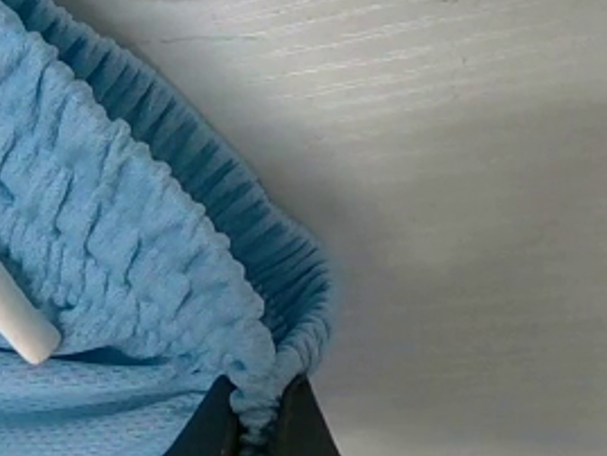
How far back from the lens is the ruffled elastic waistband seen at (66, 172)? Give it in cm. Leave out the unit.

15

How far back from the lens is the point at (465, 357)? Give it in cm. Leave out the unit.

16

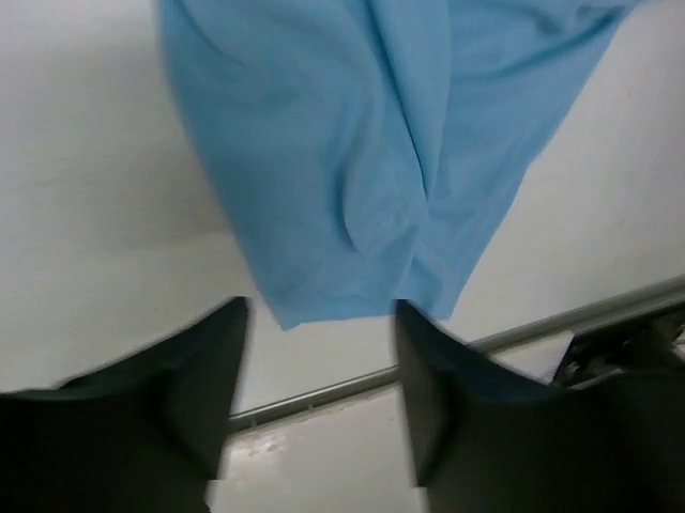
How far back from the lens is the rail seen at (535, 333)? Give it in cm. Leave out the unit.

43

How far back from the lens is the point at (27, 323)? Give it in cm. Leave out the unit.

23

